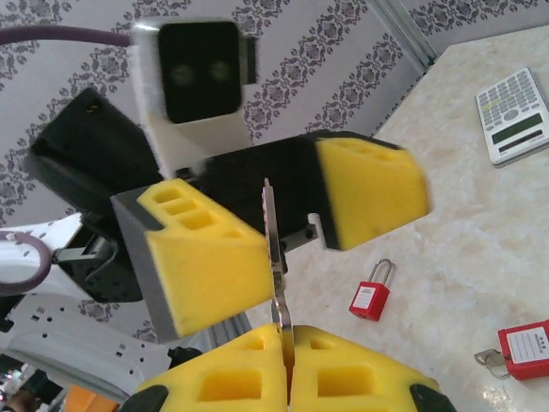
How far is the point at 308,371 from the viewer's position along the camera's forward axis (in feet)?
0.225

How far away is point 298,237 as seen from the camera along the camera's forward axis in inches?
8.33

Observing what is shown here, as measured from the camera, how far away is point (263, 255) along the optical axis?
0.100 m

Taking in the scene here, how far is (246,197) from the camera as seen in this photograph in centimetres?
18.3

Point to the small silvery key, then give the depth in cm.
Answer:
[274, 244], 9.5 cm

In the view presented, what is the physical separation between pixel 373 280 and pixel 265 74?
0.480 meters

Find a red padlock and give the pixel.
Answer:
(368, 297)

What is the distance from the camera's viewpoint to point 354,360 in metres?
0.072

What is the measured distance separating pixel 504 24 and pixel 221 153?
2.280 ft

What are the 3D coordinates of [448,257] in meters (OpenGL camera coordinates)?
(0.214, -0.064, -0.448)

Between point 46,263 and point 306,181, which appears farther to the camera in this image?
point 46,263

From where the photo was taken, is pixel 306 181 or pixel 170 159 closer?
pixel 170 159

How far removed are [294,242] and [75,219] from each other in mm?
215

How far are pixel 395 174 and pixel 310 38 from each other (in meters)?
0.710

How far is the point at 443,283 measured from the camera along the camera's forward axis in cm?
43.3

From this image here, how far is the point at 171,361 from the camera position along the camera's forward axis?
0.509 m

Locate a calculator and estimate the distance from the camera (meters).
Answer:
[516, 116], 0.486 meters

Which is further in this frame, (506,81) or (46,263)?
(506,81)

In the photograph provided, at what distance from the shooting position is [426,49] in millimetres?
828

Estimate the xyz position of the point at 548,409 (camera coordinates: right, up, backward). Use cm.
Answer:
(21.8, -16.2, -28.8)
